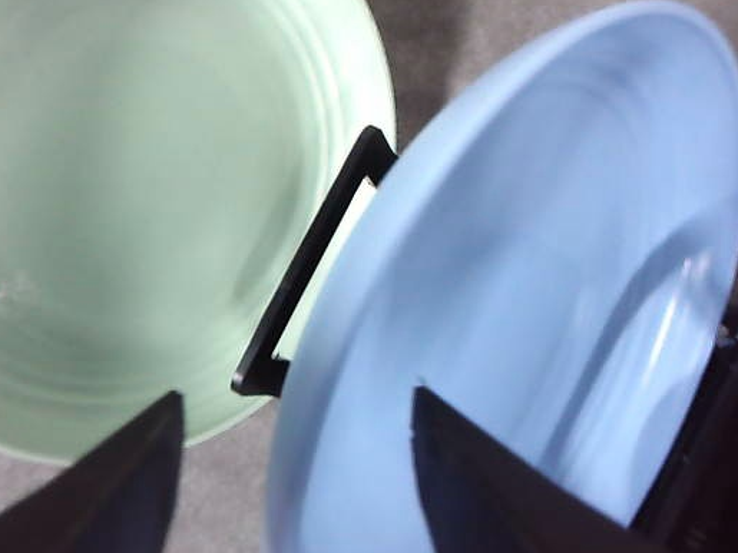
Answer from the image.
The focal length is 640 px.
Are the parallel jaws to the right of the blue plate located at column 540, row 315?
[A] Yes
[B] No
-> [B] No
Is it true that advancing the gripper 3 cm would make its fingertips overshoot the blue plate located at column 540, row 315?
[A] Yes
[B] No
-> [B] No
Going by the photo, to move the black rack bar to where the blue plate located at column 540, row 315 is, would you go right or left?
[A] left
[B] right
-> [B] right
